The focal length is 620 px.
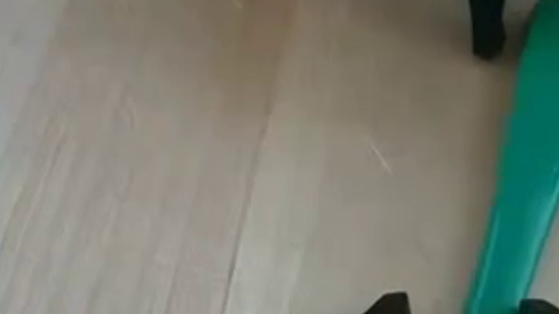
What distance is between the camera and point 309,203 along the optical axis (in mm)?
114

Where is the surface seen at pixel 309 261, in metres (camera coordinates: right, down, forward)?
(0.005, 0.018, 0.109)

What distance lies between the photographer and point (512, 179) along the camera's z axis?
10.8cm

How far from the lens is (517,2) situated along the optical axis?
0.452 feet

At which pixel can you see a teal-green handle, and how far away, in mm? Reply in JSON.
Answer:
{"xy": [521, 198], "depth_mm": 106}

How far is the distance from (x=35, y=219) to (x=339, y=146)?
0.055 metres

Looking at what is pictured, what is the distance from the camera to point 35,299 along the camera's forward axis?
0.352 feet

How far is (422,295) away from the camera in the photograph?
0.341 ft

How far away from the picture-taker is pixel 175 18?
0.446ft

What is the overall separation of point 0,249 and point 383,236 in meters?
0.065

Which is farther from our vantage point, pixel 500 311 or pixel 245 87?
pixel 245 87

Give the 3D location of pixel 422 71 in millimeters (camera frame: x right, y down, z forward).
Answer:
(30, -18, 129)

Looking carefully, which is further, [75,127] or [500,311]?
[75,127]

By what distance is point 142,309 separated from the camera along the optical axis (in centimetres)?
10.6

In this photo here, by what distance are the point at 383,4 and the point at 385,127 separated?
0.102ft

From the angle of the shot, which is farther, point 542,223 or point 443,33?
point 443,33

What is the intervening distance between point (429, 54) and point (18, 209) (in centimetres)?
8.4

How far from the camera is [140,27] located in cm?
13.5
